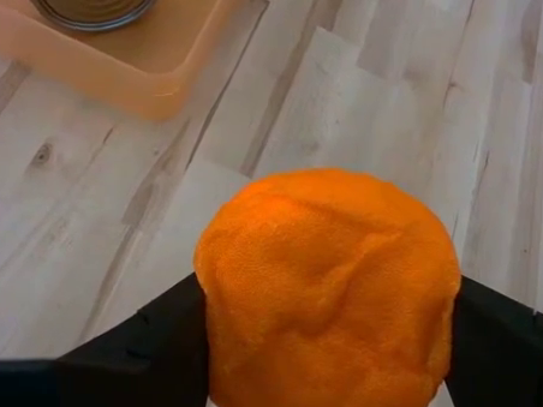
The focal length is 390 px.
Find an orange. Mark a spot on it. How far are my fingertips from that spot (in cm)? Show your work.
Where the fingertips would meet: pixel (326, 278), depth ≈ 11.0 cm
Orange: pixel (326, 289), depth ≈ 8.1 cm
Ahead = object depth - fingertip depth = 8.1 - 11.0 = -2.9 cm
Right of the fingertips ≈ -0.3 cm
Down from the fingertips ≈ -0.3 cm
Total distance = √(ahead² + right² + down²) = √((-2.9)² + (-0.3)² + (-0.3)²) = 2.9 cm
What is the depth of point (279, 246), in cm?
8.1
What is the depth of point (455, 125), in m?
0.344
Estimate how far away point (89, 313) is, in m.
0.227
